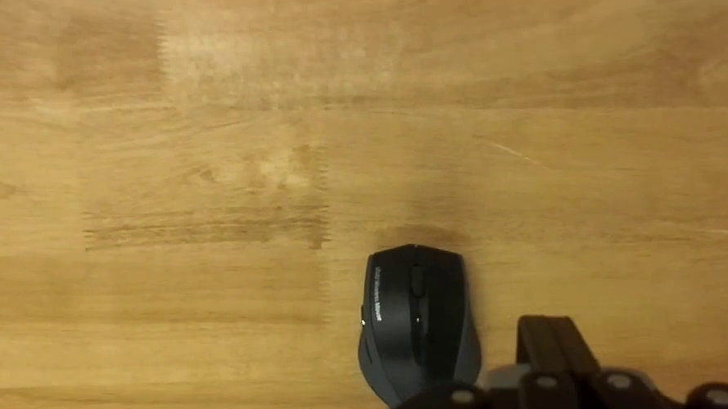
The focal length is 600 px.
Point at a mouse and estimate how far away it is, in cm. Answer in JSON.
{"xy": [414, 315], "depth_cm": 33.1}
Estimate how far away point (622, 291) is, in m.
0.36
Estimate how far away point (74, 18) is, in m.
0.32
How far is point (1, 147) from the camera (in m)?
0.33
